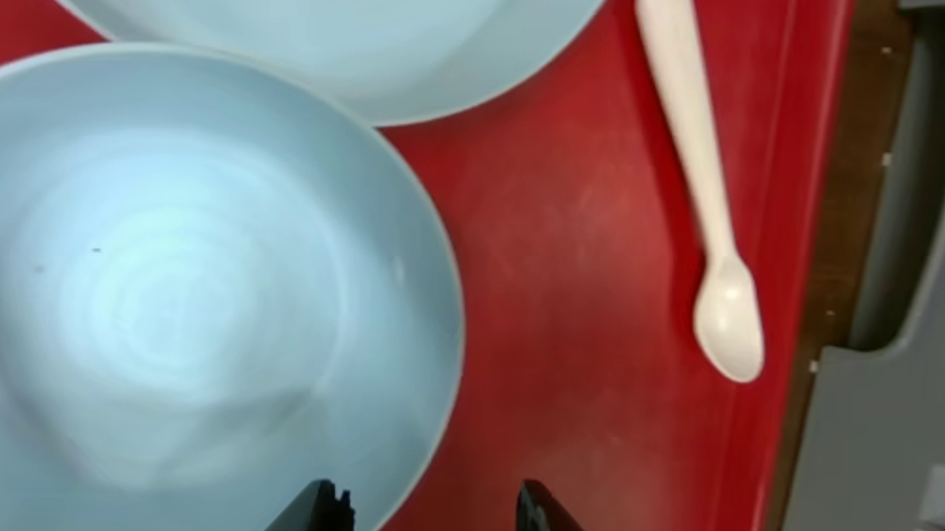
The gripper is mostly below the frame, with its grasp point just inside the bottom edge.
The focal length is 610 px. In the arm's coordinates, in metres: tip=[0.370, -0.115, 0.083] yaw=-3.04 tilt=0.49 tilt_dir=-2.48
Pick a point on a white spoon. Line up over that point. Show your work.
White spoon: pixel (725, 305)
Going straight down, the gripper lands at: (301, 358)
Gap right in the picture ≈ 0.165 m
Gap up in the picture ≈ 0.002 m
Picture right, in the arm's axes = (cos(yaw), sin(yaw)) = (cos(-3.04), sin(-3.04)) = (-0.995, -0.101)
Picture up, in the arm's axes = (-sin(yaw), cos(yaw)) = (0.101, -0.995)
Move = gap right * picture right + gap up * picture up = 0.165 * (-0.995, -0.101) + 0.002 * (0.101, -0.995) = (-0.164, -0.019) m
Target = tip + move = (0.370, -0.115) + (-0.164, -0.019) = (0.206, -0.134) m
Length of the move = sqrt((-0.164)^2 + (-0.019)^2) = 0.165 m
Lined up to begin with (within 0.02 m)? 0.165 >= 0.02, so no
